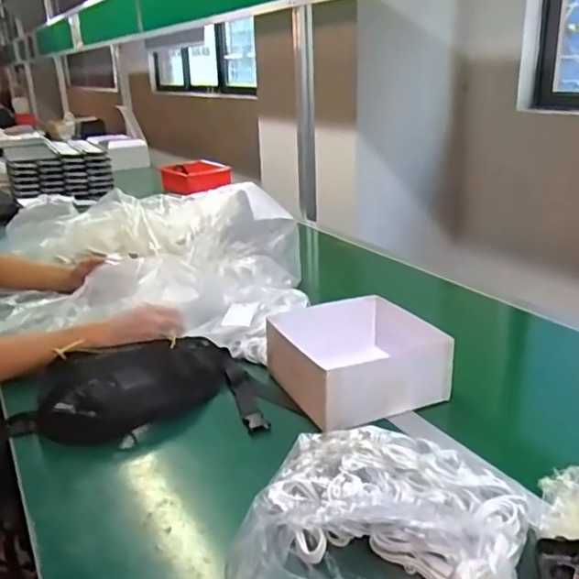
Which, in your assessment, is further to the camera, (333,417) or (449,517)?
(333,417)

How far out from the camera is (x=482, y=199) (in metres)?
2.56

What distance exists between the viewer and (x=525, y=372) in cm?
255.7

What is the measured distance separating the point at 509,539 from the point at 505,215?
2187mm

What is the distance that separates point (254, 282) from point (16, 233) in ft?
2.79

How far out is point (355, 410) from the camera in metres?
0.78

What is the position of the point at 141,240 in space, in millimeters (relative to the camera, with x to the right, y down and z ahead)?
(-349, -116, 1410)

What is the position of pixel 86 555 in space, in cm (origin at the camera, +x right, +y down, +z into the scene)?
(-20.9, 27.4, 61.7)

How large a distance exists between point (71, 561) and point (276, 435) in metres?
0.29

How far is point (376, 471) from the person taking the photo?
56.2cm

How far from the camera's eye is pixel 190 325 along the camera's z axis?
1023mm

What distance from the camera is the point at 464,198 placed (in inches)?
102.02

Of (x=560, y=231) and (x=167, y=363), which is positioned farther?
(x=560, y=231)

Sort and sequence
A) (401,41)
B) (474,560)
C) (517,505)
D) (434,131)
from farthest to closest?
1. (434,131)
2. (401,41)
3. (517,505)
4. (474,560)

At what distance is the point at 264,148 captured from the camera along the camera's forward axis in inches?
110.37

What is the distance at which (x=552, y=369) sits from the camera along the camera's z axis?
2501mm

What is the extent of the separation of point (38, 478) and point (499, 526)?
1.693 ft

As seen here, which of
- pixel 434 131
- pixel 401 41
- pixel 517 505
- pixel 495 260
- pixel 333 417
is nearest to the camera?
pixel 517 505

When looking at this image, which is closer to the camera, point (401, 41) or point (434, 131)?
point (401, 41)

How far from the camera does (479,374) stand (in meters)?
2.56

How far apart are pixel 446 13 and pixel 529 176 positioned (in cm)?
73.0

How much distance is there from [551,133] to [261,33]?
1260mm

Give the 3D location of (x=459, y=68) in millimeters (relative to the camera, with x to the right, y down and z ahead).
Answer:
(655, -853, 2305)
